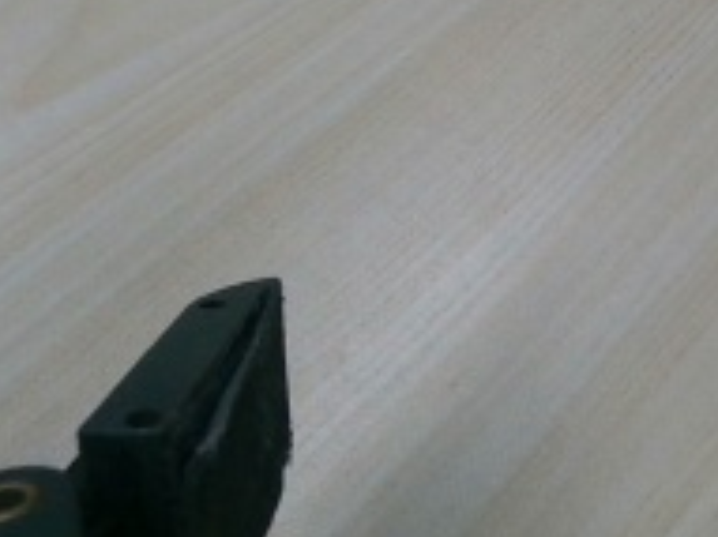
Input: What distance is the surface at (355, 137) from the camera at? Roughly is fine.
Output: 19 cm.
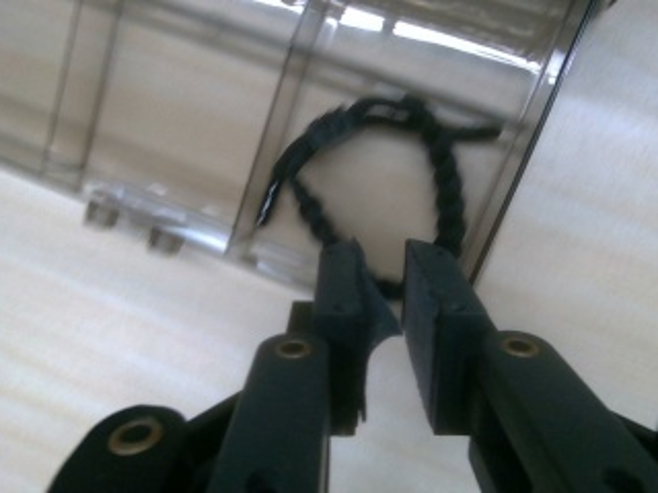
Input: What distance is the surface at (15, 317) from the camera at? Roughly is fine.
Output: 19 cm.
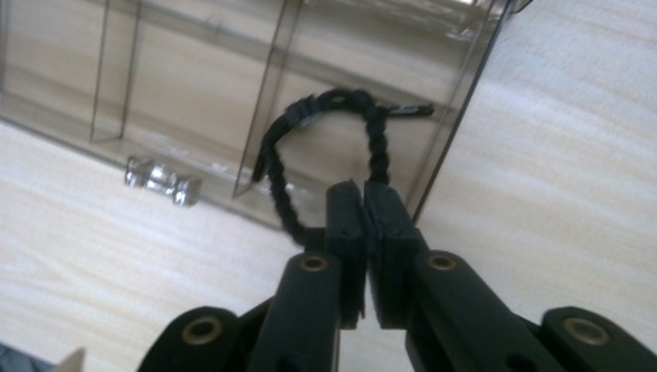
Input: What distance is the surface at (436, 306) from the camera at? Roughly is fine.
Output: 6 cm.
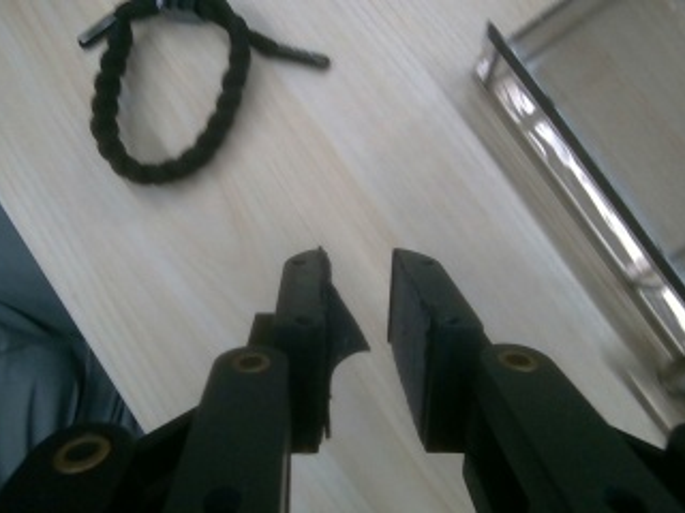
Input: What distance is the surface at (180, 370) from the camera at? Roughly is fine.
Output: 16 cm.
